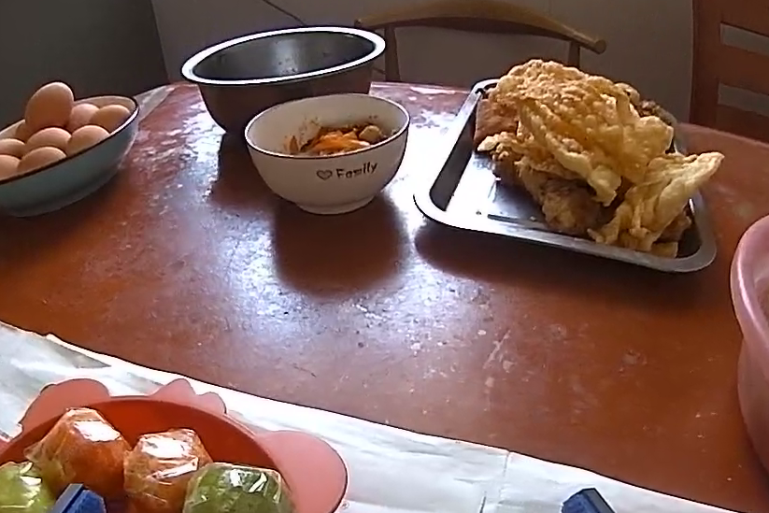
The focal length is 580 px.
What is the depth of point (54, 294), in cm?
36.4
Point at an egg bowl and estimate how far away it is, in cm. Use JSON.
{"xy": [39, 191], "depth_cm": 42.1}
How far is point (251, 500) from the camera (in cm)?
18.3
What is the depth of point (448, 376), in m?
0.281
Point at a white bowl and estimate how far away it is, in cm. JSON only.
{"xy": [315, 182], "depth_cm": 35.7}
